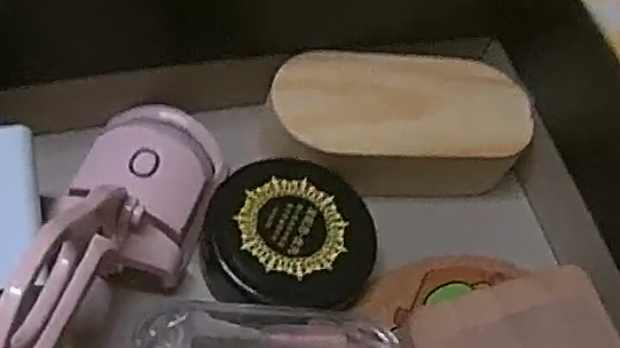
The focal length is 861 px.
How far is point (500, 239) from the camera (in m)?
0.274
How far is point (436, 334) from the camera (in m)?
0.225
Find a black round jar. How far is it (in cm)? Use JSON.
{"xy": [292, 226], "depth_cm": 23.6}
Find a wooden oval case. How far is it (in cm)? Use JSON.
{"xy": [399, 106], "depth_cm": 26.1}
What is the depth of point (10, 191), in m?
0.201
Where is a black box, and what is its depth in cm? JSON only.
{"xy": [607, 81], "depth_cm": 24.3}
